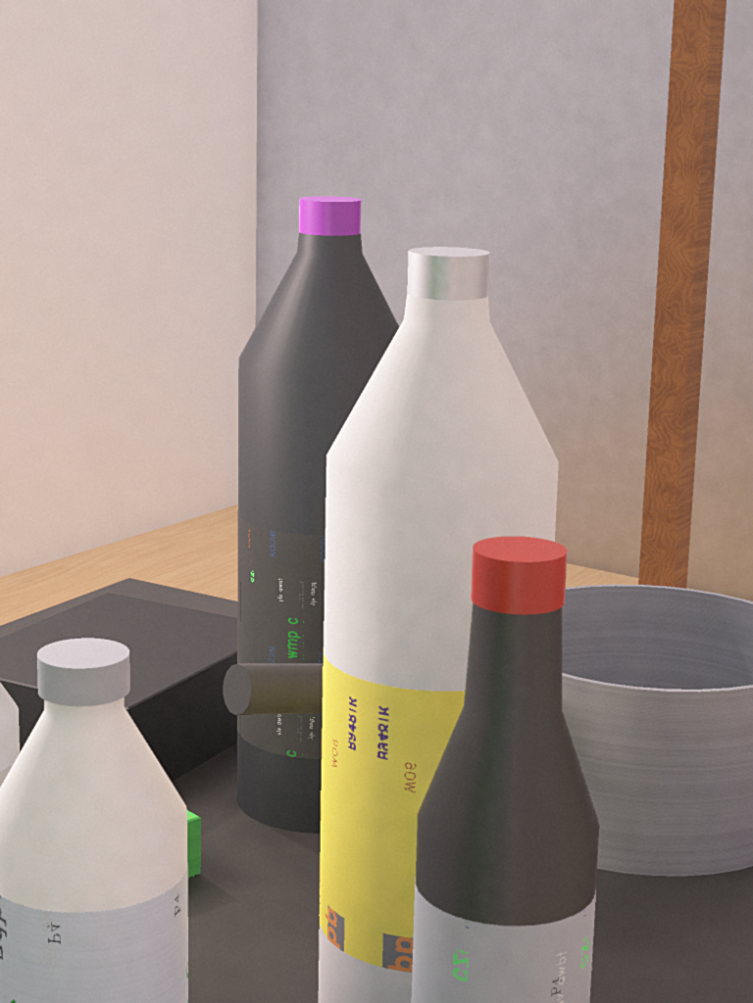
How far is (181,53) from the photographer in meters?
4.62

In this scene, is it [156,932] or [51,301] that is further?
[51,301]

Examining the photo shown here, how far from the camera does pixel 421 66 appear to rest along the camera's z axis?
15.033ft

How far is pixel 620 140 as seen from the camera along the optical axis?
14.123 ft

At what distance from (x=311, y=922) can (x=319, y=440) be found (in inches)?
8.76

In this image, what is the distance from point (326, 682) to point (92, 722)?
0.436 ft

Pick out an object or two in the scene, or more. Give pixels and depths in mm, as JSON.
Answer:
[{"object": "bottle", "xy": [91, 846], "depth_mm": 577}]

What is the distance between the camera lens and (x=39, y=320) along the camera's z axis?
436.4cm

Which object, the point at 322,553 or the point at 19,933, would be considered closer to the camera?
the point at 19,933

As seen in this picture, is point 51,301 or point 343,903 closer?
point 343,903

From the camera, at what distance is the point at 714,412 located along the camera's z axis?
4300mm

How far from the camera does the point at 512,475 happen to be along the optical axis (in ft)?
2.14

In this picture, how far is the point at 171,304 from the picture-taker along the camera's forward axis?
15.575ft

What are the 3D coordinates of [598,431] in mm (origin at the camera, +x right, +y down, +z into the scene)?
(552, -174, 4491)

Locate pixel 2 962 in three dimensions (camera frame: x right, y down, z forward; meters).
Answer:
(-0.123, 0.152, 0.597)

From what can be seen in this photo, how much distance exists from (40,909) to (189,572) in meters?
3.90

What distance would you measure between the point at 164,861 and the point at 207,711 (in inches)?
15.46

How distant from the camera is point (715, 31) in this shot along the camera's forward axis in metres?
3.53
